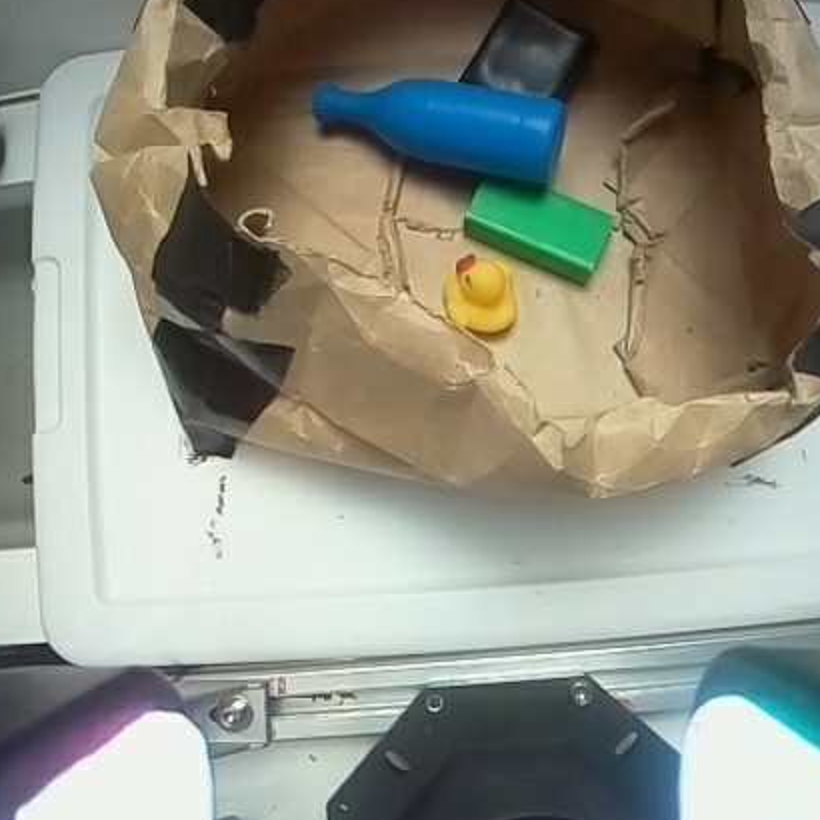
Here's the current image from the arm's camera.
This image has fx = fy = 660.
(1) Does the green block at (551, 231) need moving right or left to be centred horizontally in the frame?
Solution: left
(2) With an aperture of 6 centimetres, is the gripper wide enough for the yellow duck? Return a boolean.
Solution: true
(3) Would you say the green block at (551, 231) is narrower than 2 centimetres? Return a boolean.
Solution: false
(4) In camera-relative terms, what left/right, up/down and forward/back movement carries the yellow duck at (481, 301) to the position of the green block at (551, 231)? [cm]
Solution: right 3.2 centimetres, up 3.3 centimetres and forward 0.7 centimetres
